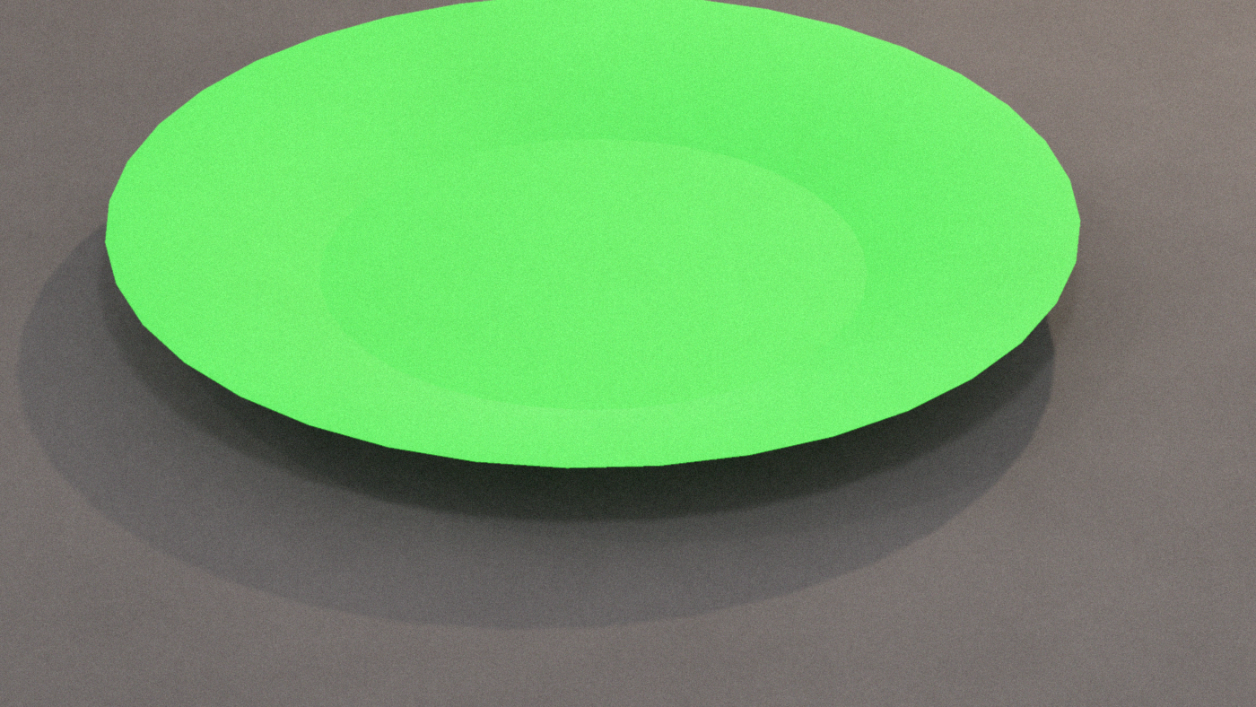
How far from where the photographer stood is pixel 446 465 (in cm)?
87.4

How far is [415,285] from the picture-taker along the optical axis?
0.922 meters

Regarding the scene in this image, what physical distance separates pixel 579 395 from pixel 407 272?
0.056 m

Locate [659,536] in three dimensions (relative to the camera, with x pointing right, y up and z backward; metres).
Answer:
(0.006, -0.032, -0.854)

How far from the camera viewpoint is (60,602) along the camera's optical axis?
0.836m

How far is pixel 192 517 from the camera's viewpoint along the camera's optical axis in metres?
0.859

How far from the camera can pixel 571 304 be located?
915 mm

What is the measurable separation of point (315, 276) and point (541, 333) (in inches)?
1.89

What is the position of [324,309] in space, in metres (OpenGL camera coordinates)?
(-0.057, 0.008, -0.913)

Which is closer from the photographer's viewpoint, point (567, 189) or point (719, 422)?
point (719, 422)

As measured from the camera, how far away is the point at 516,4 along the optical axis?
0.996 meters

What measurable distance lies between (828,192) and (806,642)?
150mm

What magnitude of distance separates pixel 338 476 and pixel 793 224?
0.120 meters

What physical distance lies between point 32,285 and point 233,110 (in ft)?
0.191

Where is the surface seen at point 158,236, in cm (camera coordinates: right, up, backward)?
(-8.8, 2.2, -91.7)

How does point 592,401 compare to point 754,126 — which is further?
point 754,126

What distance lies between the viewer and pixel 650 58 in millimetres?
985

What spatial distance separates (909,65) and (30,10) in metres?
0.192

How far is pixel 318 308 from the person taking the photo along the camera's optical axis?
35.93 inches

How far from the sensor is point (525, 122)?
38.34 inches
